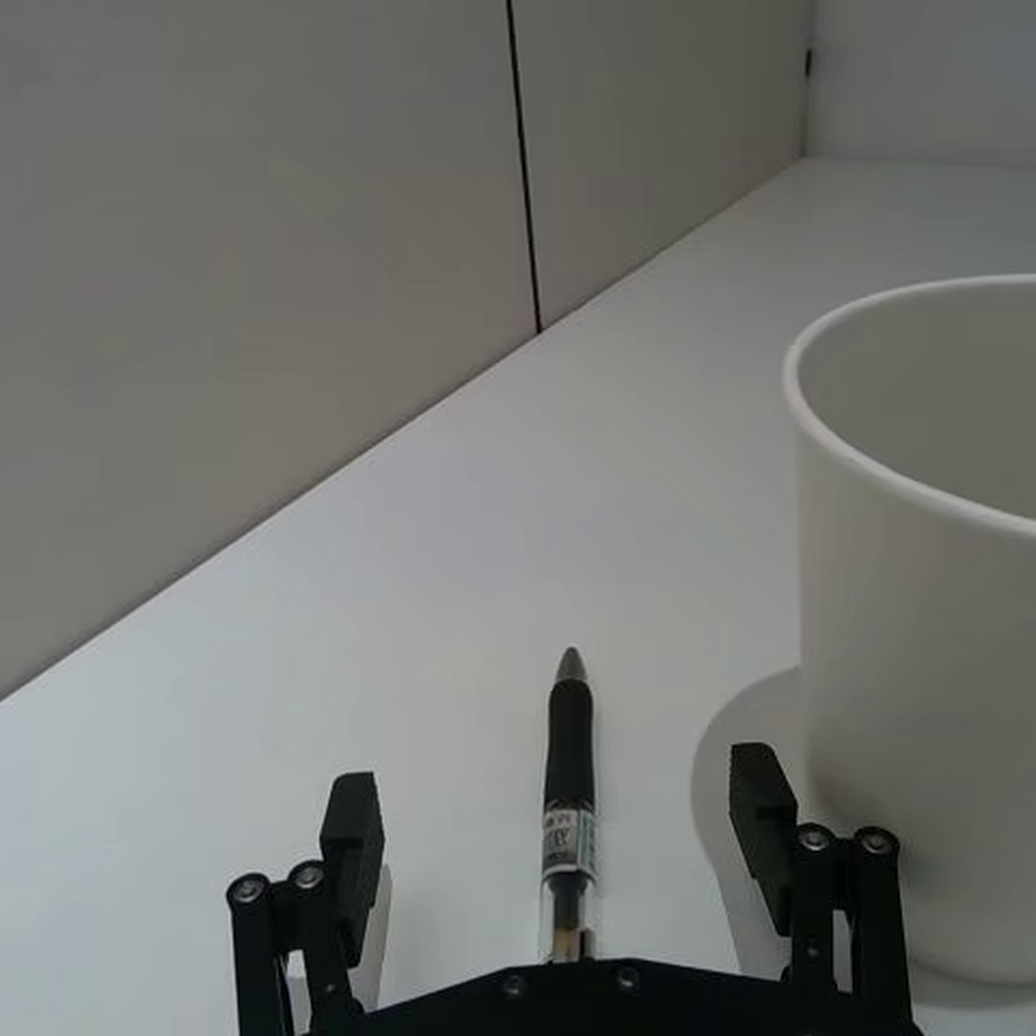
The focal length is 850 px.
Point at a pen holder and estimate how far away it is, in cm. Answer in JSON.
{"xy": [996, 672], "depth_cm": 10.7}
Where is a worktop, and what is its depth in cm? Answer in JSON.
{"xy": [475, 540], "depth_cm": 30.7}
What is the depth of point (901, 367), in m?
0.15
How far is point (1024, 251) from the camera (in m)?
0.50
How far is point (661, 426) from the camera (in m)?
0.37
